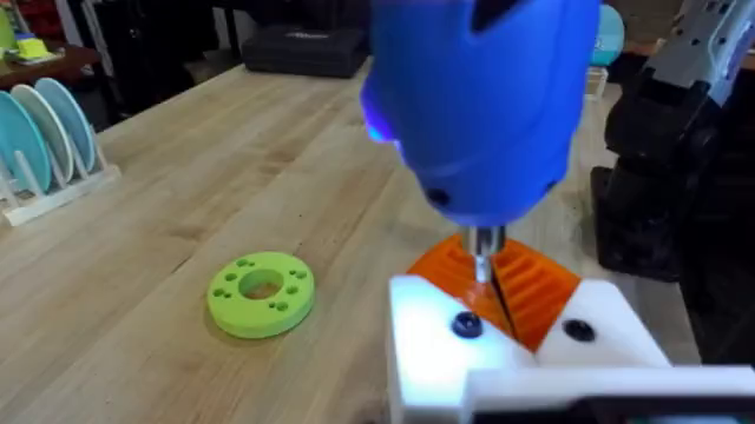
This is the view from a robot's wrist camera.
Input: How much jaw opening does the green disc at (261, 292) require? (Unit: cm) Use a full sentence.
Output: To grasp the green disc at (261, 292), the gripper must open about 8.7 cm.
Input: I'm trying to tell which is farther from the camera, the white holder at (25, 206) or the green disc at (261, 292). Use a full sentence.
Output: Between the white holder at (25, 206) and the green disc at (261, 292), the more distant from the lens is the white holder.
